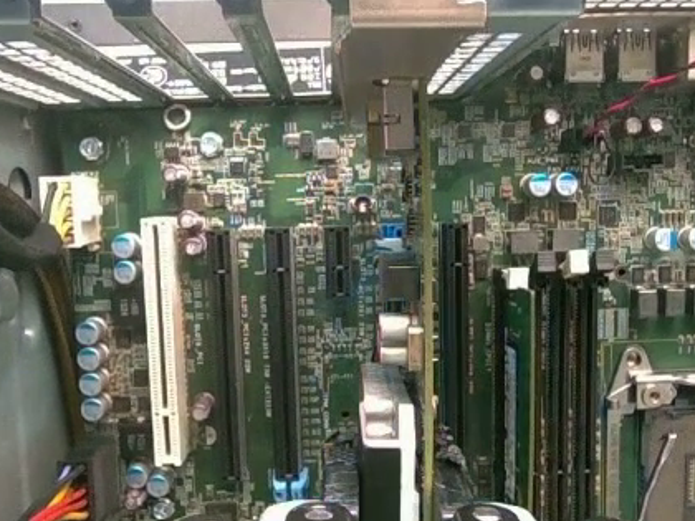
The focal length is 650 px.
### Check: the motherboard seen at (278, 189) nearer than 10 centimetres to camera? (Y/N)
N

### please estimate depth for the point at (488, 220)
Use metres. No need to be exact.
0.23 metres

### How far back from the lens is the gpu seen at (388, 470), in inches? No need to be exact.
5 inches

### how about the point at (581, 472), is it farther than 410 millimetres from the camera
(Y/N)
N

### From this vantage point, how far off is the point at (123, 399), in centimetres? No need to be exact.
24 centimetres

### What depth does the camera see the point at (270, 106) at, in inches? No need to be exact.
9 inches

